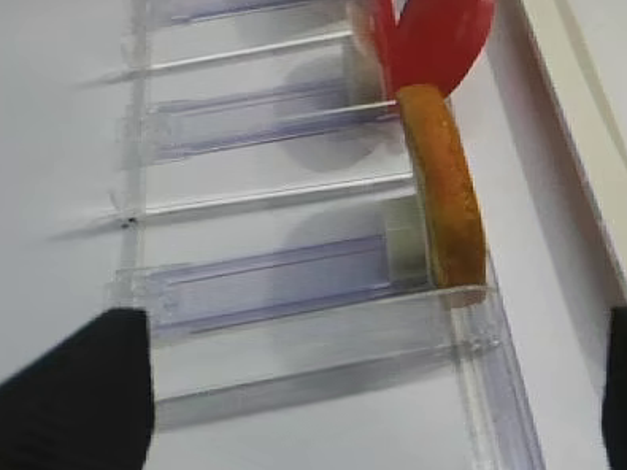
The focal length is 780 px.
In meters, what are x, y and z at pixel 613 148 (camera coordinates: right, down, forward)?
(0.159, -0.046, 0.400)

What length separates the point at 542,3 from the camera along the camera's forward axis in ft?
1.517

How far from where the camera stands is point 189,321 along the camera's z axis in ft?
1.274

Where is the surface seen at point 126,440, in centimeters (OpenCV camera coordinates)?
(-2.6, 2.8, 11.3)

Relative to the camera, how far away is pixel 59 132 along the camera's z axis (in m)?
0.467

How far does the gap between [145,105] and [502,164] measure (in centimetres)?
21.3

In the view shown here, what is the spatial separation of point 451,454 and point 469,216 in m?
0.109

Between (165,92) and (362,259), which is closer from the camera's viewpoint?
(362,259)

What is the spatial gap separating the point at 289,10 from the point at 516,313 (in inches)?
9.86

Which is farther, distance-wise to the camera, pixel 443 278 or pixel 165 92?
pixel 165 92

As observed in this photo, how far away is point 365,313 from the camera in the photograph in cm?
37.6

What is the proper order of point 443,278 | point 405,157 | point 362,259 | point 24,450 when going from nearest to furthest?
1. point 24,450
2. point 443,278
3. point 362,259
4. point 405,157

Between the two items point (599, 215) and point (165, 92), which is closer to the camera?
point (599, 215)

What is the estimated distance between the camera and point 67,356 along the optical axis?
0.336 feet

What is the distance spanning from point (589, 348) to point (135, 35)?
0.336 m

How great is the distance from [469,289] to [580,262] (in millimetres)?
90

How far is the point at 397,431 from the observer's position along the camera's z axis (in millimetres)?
344

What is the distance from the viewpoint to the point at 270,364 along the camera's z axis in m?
0.370

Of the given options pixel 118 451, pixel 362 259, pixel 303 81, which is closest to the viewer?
pixel 118 451

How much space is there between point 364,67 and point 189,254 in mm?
132

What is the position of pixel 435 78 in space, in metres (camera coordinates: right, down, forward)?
(0.063, -0.081, 0.394)

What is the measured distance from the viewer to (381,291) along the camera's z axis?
380 millimetres

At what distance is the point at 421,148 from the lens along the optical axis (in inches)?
11.95
